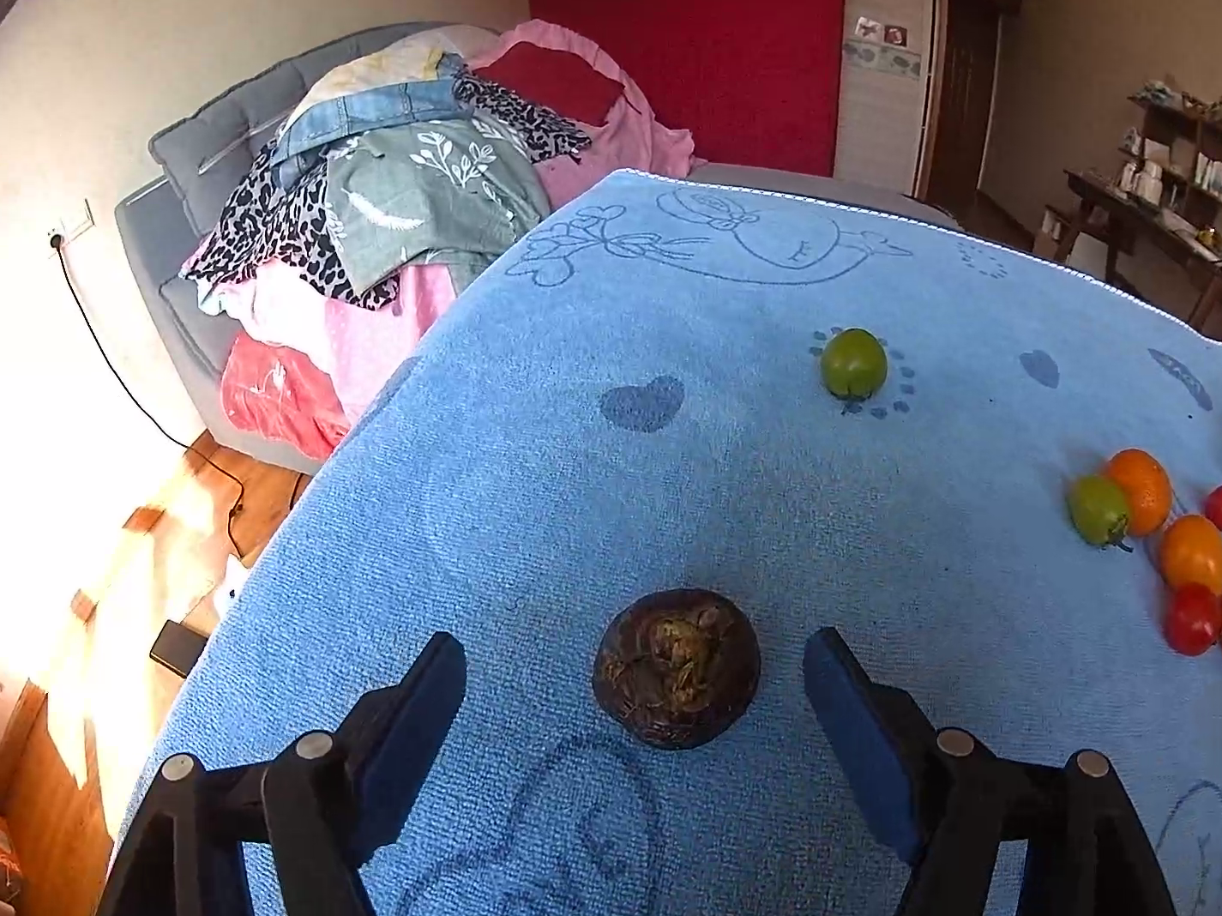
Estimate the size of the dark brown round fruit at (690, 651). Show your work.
True size ≈ 4.0 cm
Endpoints: (625, 727), (732, 603)
Size in the image = √((732 - 625)² + (727 - 603)²) = 164 px
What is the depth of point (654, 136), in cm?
153.8
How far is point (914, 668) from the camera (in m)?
0.133
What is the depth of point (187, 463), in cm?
127.8
